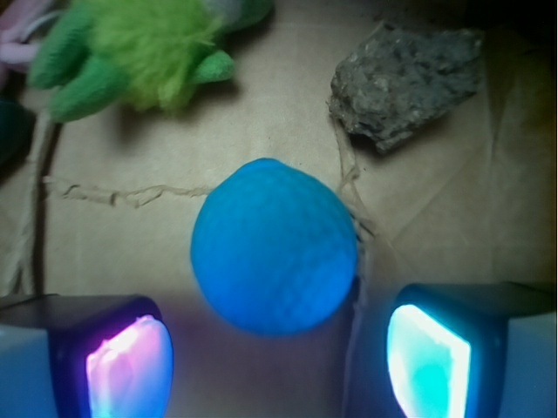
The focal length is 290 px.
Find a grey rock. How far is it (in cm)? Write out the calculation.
Position in the image: (404, 83)
Edges: (339, 119), (472, 29)
Span in the image = sqrt((472 - 339)^2 + (119 - 29)^2) = 161 px
True span ≈ 3.9 cm
Depth = focal length * true span / span in the image = 290 * 3.9 / 161 = 7.0 cm
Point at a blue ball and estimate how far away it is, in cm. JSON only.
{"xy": [275, 247], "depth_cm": 5.7}
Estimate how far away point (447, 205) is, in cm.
9.2
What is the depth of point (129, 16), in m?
0.067
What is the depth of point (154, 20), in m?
0.068
